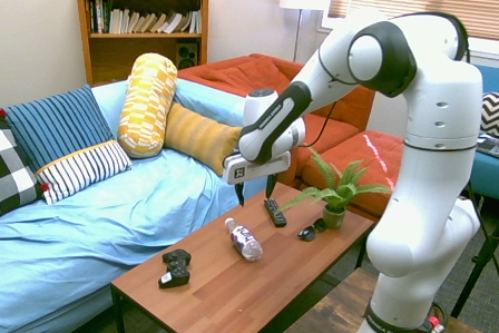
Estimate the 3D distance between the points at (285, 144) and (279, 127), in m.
0.108
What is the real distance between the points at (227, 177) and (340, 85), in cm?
43.2
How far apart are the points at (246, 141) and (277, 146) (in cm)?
7.5
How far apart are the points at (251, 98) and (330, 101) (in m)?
0.243
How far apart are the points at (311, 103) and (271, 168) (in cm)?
37.2
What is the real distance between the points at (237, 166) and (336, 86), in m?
0.395
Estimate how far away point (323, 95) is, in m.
0.875
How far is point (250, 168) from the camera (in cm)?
122.3
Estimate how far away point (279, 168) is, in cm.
126.2
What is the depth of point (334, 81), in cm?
84.9
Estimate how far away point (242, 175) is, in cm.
122.7
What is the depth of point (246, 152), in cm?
103.9
